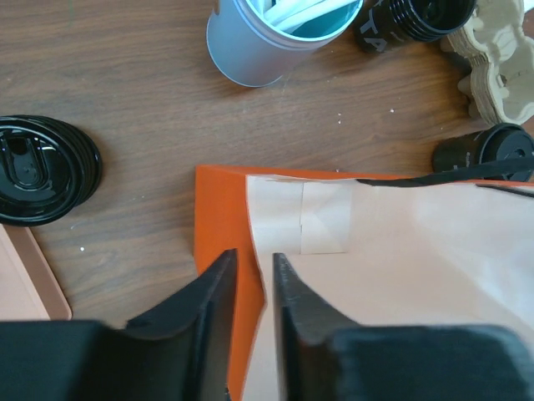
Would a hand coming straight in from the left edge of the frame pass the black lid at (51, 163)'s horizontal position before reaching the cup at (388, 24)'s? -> yes
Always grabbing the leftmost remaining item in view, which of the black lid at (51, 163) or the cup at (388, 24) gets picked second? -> the cup
